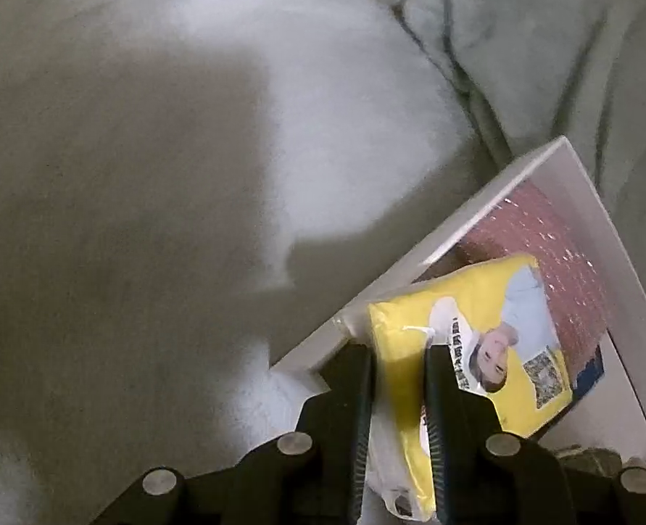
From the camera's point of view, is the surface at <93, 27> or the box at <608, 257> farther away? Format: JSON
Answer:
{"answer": "box at <608, 257>"}
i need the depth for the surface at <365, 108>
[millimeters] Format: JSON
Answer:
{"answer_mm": 224}
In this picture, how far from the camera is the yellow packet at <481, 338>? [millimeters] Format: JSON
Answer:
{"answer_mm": 135}
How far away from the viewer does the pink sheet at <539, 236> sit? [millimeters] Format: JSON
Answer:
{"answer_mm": 198}
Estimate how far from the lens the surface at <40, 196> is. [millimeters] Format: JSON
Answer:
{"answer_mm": 130}
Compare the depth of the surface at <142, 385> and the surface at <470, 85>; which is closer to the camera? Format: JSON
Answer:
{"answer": "surface at <142, 385>"}
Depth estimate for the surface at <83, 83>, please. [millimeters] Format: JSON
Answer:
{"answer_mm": 147}
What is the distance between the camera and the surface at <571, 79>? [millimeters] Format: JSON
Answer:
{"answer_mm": 222}
